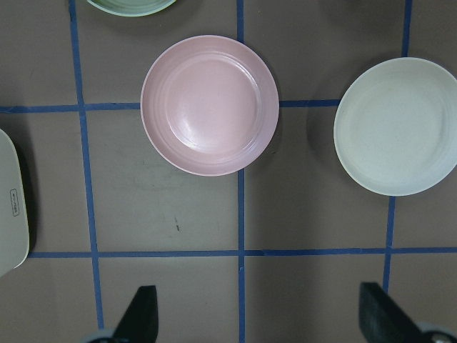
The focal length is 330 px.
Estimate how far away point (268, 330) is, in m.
0.59
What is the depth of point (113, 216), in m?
0.55
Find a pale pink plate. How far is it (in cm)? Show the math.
Position in the image: (208, 105)
Opposite edges: (209, 35), (209, 176)
Span in pixels = 176 - 35 = 141 px
Physical span: about 20.6 cm
Depth = focal length * physical span / span in pixels = 330 * 20.6 / 141 = 48.2 cm
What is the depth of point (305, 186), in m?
0.53
